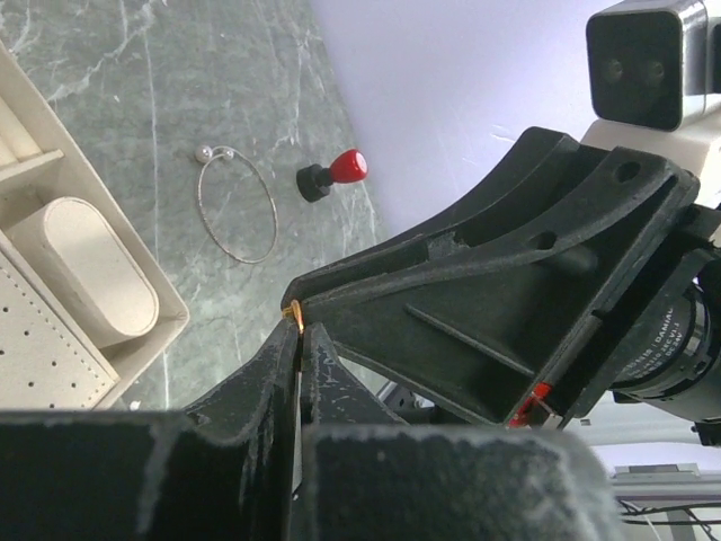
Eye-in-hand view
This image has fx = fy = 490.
The photo places the spot at pixel <23, 114> at a depth of 20.9 centimeters.
From the viewpoint of this photo, the spot at pixel <85, 229> is 20.9 centimeters away.
The depth of the spot at pixel <6, 30> is 28.7 centimeters.
Checking the spot at pixel <260, 51> against the spot at pixel <569, 487>, the one with less depth is the spot at pixel <569, 487>.
The distance between the camera and the spot at pixel <192, 209> comes out to 39.4 centimeters.
Measured from the camera, the spot at pixel <586, 382> is 16.5 centimeters away.
